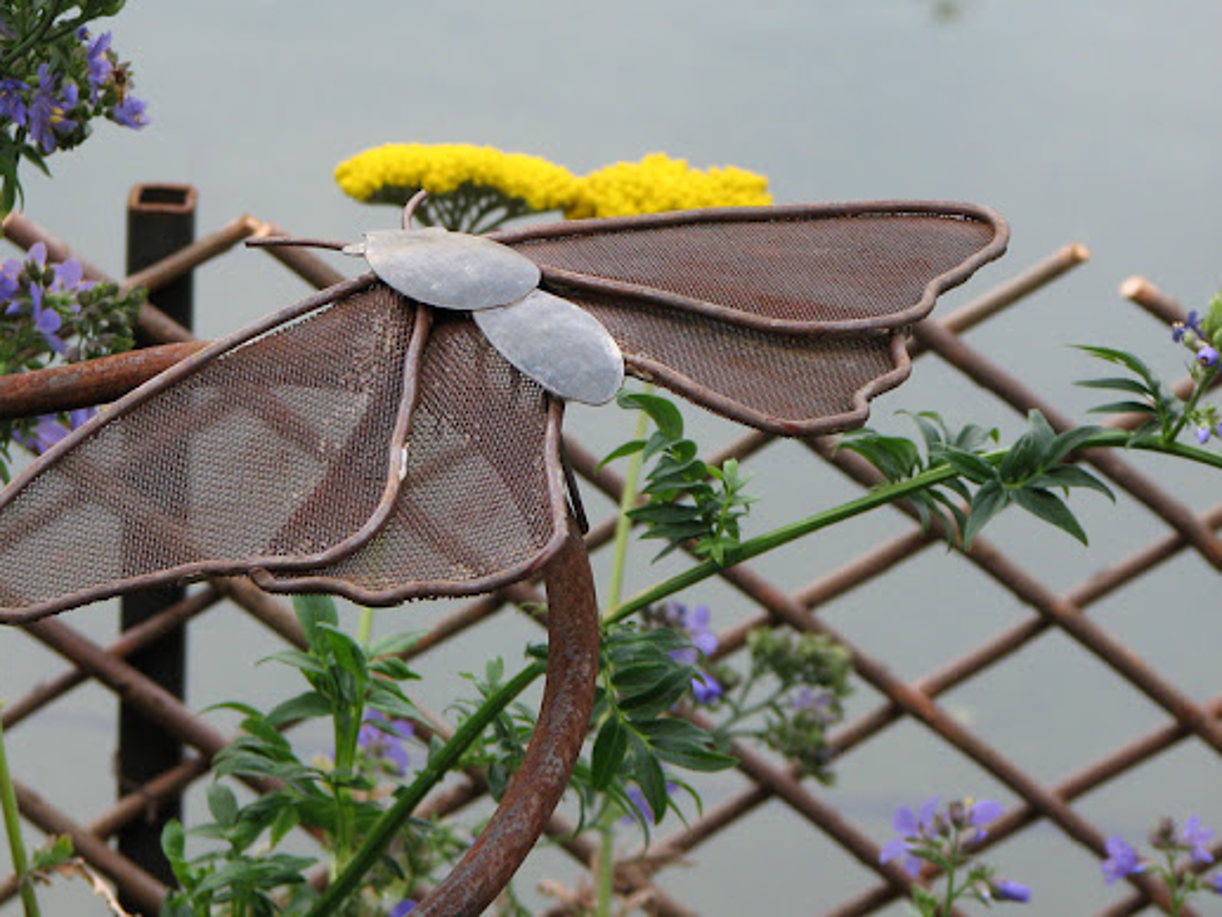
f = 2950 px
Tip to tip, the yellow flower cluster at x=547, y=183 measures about 0.169 m.
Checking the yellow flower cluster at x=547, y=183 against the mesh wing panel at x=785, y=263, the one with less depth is the mesh wing panel.
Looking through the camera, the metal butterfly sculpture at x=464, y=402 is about 0.752 m away.
